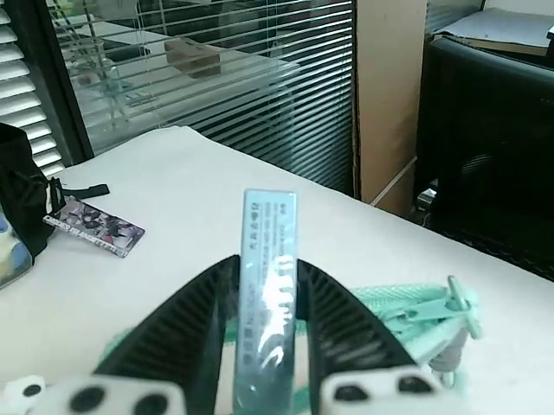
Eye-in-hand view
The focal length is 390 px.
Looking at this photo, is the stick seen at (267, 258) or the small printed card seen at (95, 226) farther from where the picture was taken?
the small printed card
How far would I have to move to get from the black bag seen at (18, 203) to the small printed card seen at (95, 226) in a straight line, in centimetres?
8.0 centimetres
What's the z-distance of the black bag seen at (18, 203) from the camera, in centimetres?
39.8 centimetres
